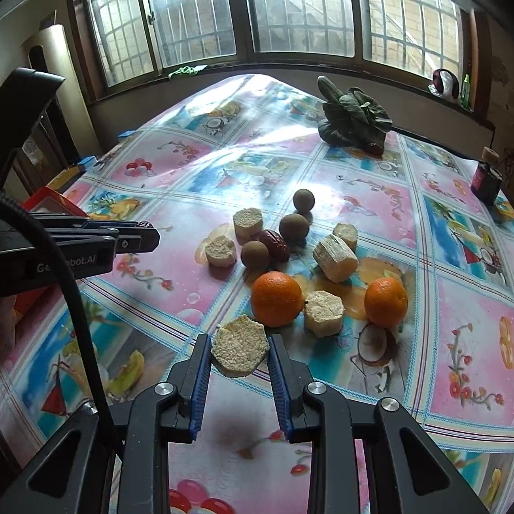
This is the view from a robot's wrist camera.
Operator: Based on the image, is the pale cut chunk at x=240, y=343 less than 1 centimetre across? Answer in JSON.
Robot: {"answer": false}
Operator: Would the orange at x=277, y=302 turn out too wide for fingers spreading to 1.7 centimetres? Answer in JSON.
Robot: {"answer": true}
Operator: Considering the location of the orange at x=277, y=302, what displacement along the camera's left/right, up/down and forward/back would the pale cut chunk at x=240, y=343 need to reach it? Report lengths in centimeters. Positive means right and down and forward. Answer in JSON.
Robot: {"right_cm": 2.2, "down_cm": -1.7, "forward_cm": 2.7}
